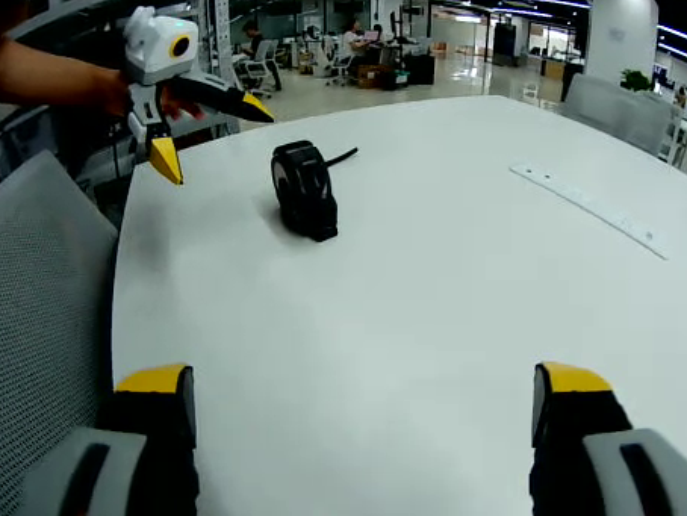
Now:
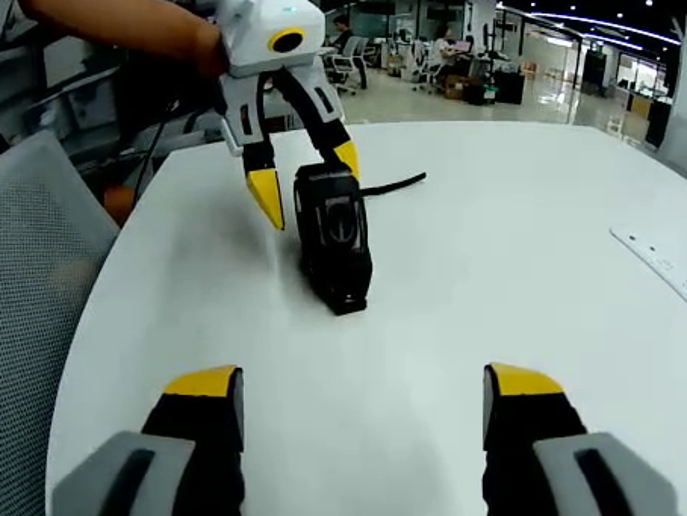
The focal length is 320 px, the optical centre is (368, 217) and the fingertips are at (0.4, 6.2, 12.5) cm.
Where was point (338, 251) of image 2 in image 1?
[313, 198]
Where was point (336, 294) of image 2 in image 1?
[316, 226]
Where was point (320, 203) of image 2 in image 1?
[298, 165]
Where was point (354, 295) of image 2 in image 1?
[328, 224]
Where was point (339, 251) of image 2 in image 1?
[314, 198]
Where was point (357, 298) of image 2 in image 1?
[331, 228]
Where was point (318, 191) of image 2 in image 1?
[295, 159]
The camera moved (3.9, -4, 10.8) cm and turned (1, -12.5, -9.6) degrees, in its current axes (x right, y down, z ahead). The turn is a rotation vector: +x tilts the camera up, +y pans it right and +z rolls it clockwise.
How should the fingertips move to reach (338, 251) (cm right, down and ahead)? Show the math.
Match in image 1: (313, 198)
Lens distortion: small
With the camera's turn undone = (313, 198) rotated by (-1, 12.5, 9.6) degrees = (386, 201)
Shift in y = 201 - 251 = -50 px
Pixels from centre = 201 - 217 = -16 px
Depth = (focal length * move down - pixels from centre * move ahead) / shift = (320 * (-4) - (-16) * 10.8) / (-50) = (-1280 - (-172.8)) / (-50) = -1107.2 / (-50) = 22.1 cm
Right of the camera = (x - centre x) * depth / focal length = (338 - 368) * 22.1 / 320 = -2.1 cm
Down from the camera = (y - centre y) * depth / focal length = (251 - 217) * 22.1 / 320 = 2.3 cm
Offset = (right, down, depth) - fingertips = (-2.1, 2.3, 22.1) - (0.4, 6.2, 12.5) = (-2.5, -3.9, 9.6) cm
Between the fingers? no
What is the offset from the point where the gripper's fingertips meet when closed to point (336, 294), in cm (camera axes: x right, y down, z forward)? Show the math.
Match in image 1: (316, 226)
Lens distortion: small
With the camera's turn undone = (316, 226) rotated by (-1, 12.5, 9.6) degrees = (385, 229)
Shift in y = 229 - 294 = -65 px
Pixels from centre = 229 - 217 = 12 px
Depth = (focal length * move down - pixels from centre * move ahead) / shift = (320 * (-4) - 12 * 10.8) / (-65) = (-1280 - 129.6) / (-65) = -1409.6 / (-65) = 21.7 cm
Right of the camera = (x - centre x) * depth / focal length = (336 - 368) * 21.7 / 320 = -2.2 cm
Down from the camera = (y - centre y) * depth / focal length = (294 - 217) * 21.7 / 320 = 5.2 cm
Offset = (right, down, depth) - fingertips = (-2.2, 5.2, 21.7) - (0.4, 6.2, 12.5) = (-2.6, -1.0, 9.2) cm
Between the fingers? no
